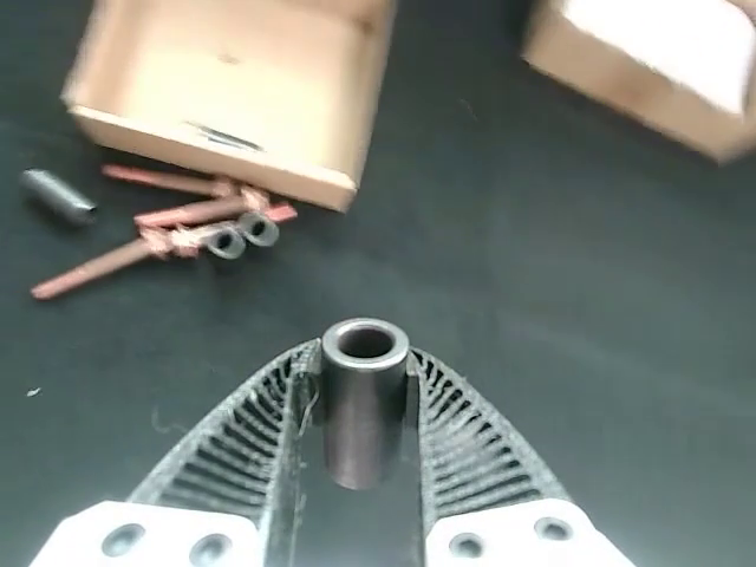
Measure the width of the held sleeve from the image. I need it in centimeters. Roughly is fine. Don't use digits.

two centimetres

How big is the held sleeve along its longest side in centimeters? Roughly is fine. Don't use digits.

four centimetres

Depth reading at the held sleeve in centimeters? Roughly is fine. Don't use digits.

twelve centimetres

